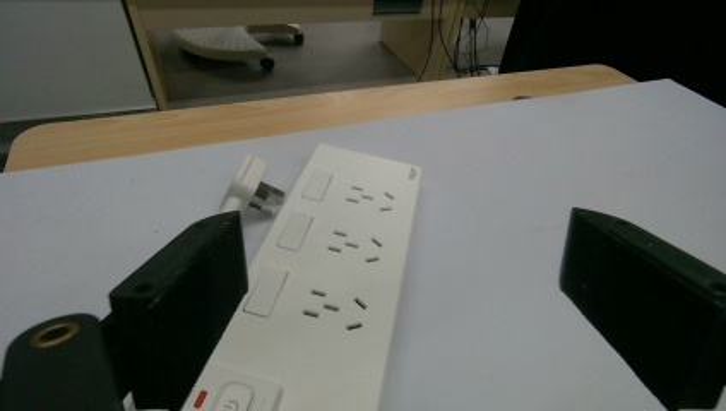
How far away from the viewer does the spot at pixel (261, 168) sit?
The camera sees the spot at pixel (261, 168) at a depth of 25.7cm.

Depth of the spot at pixel (475, 341) minus depth of the spot at pixel (209, 375)?
Taking the spot at pixel (209, 375) as the reference, the spot at pixel (475, 341) is farther away by 5.6cm.

How far off is the spot at pixel (281, 81) from whoever took this picture?
The camera is separated from the spot at pixel (281, 81) by 163.8cm.

Camera distance of the spot at pixel (559, 101)?
The camera sees the spot at pixel (559, 101) at a depth of 45.3cm.

Which one is more distant from the lens: the spot at pixel (403, 350) or the spot at pixel (439, 221)?
Between the spot at pixel (403, 350) and the spot at pixel (439, 221), the object deeper in the scene is the spot at pixel (439, 221).

how far apart the spot at pixel (403, 350) and the spot at pixel (281, 81)
The spot at pixel (281, 81) lies at a distance from the spot at pixel (403, 350) of about 160.7cm.

